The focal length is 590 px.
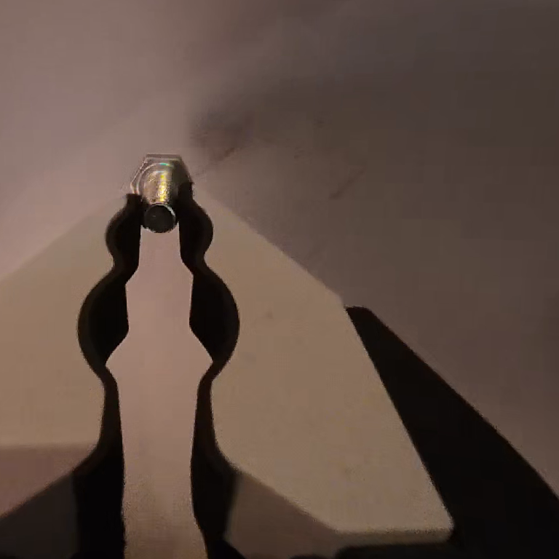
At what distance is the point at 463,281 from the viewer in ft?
0.717

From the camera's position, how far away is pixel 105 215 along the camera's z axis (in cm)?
11.4

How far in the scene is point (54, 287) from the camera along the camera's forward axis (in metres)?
0.093

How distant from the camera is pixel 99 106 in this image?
0.189 m

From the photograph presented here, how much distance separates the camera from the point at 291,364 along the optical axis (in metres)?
0.086
